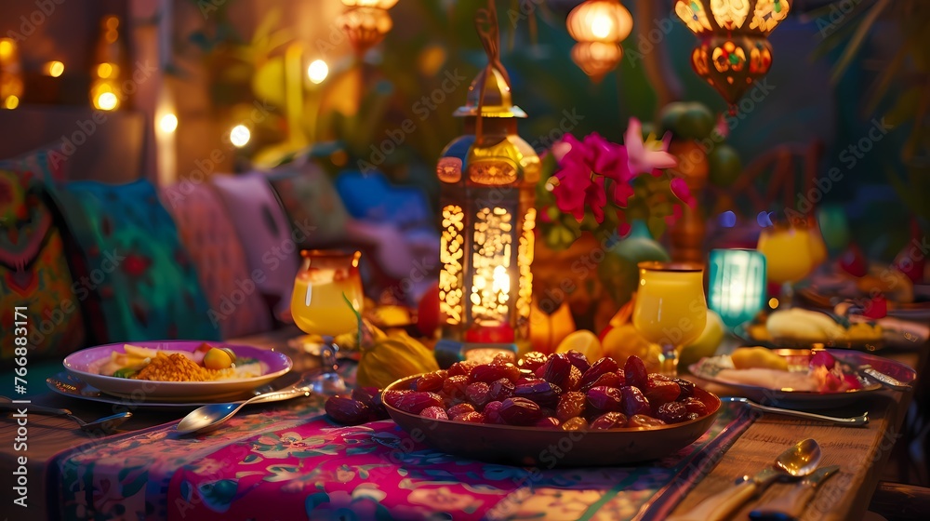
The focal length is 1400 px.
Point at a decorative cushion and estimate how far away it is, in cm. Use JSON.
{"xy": [134, 263], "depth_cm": 219.3}
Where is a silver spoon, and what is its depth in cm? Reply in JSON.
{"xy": [800, 413], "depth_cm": 156.1}
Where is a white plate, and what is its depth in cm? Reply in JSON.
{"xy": [174, 389], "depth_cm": 153.2}
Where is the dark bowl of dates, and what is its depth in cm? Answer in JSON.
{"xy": [551, 436], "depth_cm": 131.3}
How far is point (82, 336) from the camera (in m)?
2.144
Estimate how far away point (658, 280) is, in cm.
173.6
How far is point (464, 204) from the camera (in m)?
1.797
